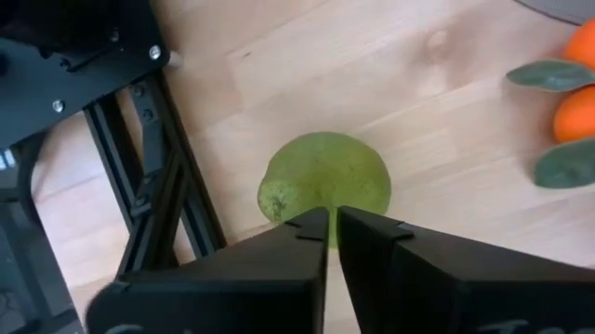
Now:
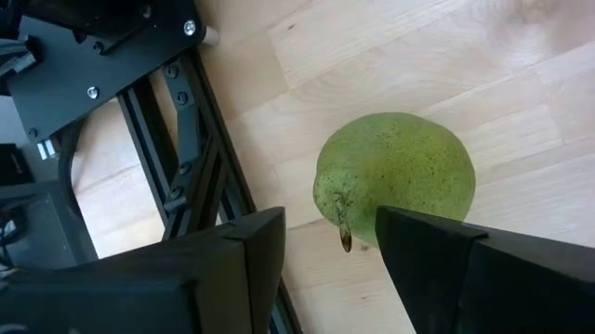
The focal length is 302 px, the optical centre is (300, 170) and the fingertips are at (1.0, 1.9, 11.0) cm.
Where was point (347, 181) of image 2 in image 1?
[283, 188]
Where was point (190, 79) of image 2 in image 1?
[155, 98]
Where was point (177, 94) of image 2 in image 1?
[142, 111]
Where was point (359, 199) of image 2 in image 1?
[291, 202]
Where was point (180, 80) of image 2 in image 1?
[146, 98]
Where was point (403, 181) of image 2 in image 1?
[329, 187]
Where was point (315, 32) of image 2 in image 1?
[268, 60]
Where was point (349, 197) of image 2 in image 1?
[283, 201]
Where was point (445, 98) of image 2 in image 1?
[373, 119]
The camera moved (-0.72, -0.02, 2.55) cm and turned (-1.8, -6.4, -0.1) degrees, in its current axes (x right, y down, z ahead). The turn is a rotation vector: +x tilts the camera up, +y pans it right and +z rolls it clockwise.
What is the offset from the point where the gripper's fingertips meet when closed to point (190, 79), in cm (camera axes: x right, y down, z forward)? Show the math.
In image 1: (155, 98)
Lens distortion: small
Without the rotation = (155, 98) rotated by (1.8, 6.4, 0.1) degrees = (194, 91)
Parallax in y = 91 - 79 = 12 px
Pixels from centre = 91 - 170 = -79 px
Depth = (focal length * move down - pixels from centre * move ahead) / parallax = (302 * (-0.02) - (-79) * 2.55) / 12 = (-6.04 - (-201.45)) / 12 = 195.41 / 12 = 16.3 cm
Right of the camera = (x - centre x) * depth / focal length = (190 - 300) * 16.3 / 302 = -5.9 cm
Down from the camera = (y - centre y) * depth / focal length = (79 - 170) * 16.3 / 302 = -4.9 cm
From the fingertips = (right, down, depth) - fingertips = (-5.9, -4.9, 16.3) - (1.0, 1.9, 11.0) = (-6.9, -6.8, 5.3) cm
Between the fingers? no
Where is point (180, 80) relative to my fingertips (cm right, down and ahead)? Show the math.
In image 1: (146, 98)
Lens distortion: small, but the parallax is too slight for a reliable depth
Estimated depth: about 17.1 cm
Right of the camera = (x - centre x) * depth / focal length = (180 - 300) * 17.1 / 302 = -6.8 cm
Down from the camera = (y - centre y) * depth / focal length = (80 - 170) * 17.1 / 302 = -5.1 cm
From the fingertips = (right, down, depth) - fingertips = (-6.8, -5.1, 17.1) - (1.0, 1.9, 11.0) = (-7.8, -7.0, 6.1) cm
Between the fingers? no
